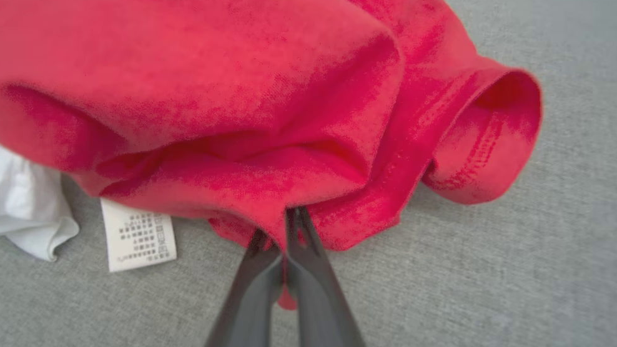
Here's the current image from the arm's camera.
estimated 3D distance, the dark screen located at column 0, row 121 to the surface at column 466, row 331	Not found.
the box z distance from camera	Not found.
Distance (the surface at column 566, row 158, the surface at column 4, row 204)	9.5 inches.
